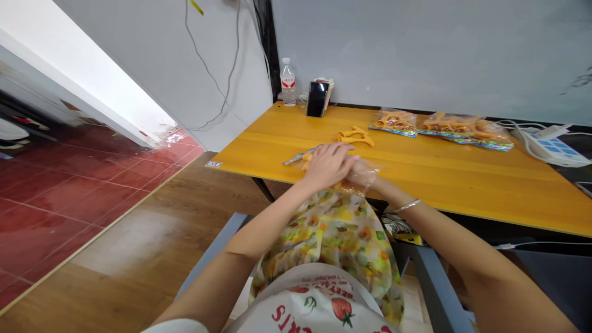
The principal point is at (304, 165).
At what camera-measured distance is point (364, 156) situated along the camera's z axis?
456 mm

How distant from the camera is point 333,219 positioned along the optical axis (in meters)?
0.439

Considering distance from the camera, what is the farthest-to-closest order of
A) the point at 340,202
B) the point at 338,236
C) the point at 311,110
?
the point at 311,110 → the point at 340,202 → the point at 338,236

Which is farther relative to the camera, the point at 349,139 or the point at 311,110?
the point at 311,110

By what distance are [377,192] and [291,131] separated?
39.9 cm

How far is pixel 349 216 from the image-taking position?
0.442 meters

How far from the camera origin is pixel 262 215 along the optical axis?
28.3 cm

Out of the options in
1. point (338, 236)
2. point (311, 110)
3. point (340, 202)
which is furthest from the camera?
point (311, 110)

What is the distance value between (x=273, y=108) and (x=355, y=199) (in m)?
0.624

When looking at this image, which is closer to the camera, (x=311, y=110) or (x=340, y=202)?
(x=340, y=202)

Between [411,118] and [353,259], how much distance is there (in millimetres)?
699

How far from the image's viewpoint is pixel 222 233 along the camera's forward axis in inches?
14.93

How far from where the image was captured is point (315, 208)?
1.680 feet

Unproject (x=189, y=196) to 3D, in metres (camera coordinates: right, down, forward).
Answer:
(-0.884, 0.313, 1.119)

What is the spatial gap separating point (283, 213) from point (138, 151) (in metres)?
2.332

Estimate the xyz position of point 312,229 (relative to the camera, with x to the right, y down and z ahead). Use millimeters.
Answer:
(24, 265, 457)

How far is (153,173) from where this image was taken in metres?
1.488

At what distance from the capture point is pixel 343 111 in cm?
67.8

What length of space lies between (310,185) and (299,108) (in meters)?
0.579

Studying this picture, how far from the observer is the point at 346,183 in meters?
0.389

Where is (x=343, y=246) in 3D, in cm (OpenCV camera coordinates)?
(10.6, 28.9, 39.6)

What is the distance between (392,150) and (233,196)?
3.620ft
